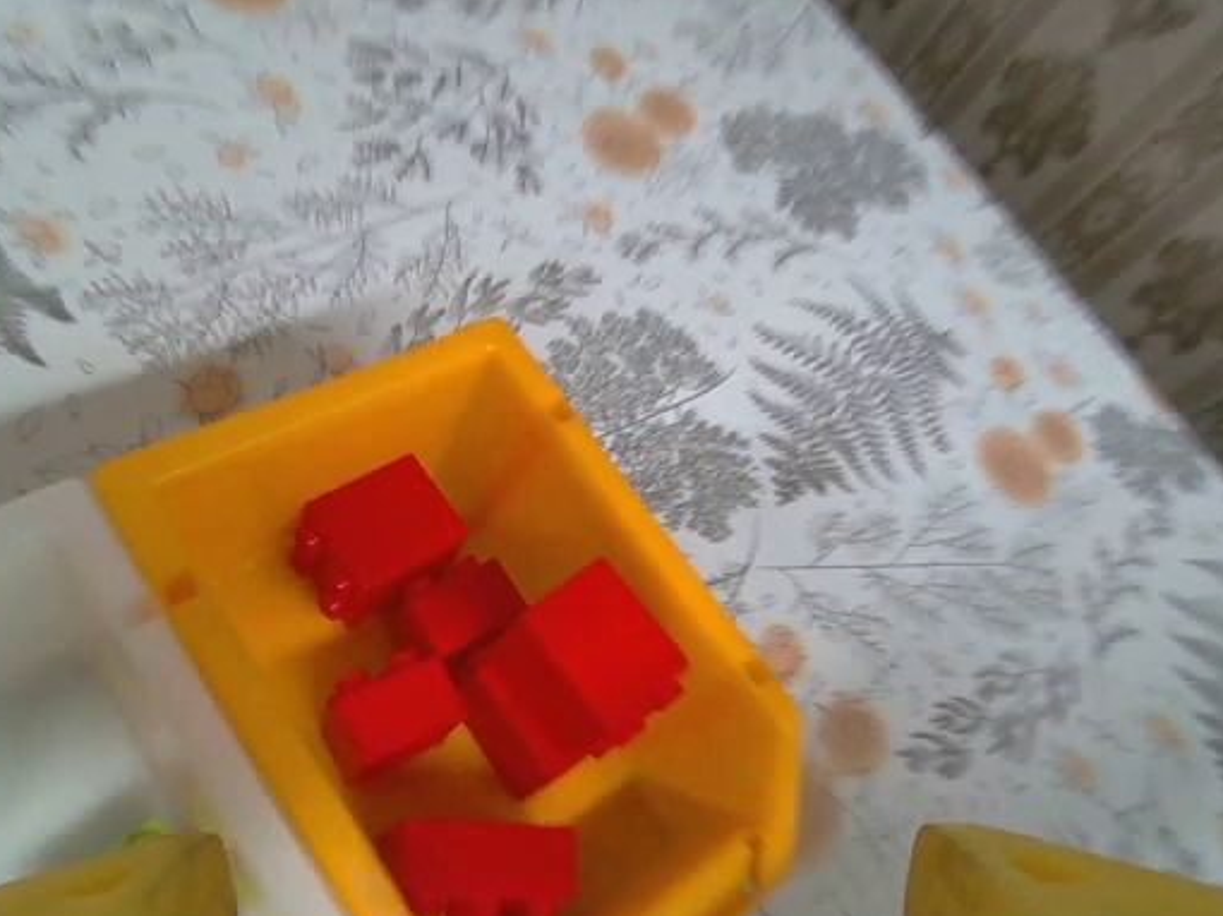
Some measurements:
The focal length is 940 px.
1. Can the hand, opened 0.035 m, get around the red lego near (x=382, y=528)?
No.
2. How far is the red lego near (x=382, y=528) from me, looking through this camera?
27.4 cm.
